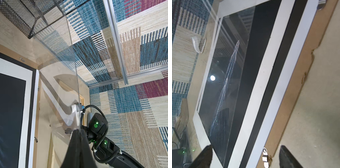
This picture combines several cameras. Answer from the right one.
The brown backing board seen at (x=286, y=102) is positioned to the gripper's right.
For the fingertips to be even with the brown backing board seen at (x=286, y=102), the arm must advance 5.9 centimeters.
